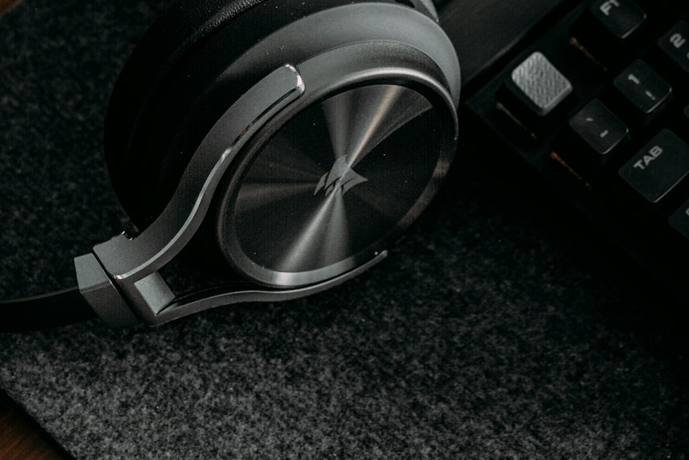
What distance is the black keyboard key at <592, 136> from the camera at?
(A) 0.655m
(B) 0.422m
(B) 0.422m

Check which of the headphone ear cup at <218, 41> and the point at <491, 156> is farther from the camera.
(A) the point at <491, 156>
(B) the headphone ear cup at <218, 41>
(A) the point at <491, 156>

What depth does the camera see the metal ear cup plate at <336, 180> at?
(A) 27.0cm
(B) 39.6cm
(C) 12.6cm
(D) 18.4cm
(B) 39.6cm

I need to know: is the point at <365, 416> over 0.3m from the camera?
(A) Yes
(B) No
(A) Yes

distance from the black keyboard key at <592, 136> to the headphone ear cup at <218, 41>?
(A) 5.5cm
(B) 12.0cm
(B) 12.0cm

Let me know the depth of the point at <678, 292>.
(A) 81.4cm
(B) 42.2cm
(B) 42.2cm

